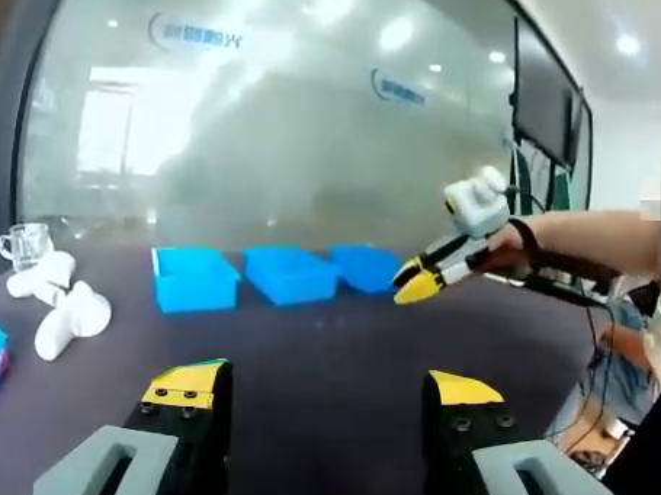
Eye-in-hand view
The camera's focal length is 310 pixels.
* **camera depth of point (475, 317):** 47.4cm
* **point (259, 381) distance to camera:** 26.4cm
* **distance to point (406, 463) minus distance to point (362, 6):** -56.2cm
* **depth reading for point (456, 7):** 95.0cm
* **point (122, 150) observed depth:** 54.0cm
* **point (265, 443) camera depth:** 18.8cm
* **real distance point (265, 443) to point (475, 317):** 41.1cm
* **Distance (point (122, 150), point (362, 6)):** 80.1cm
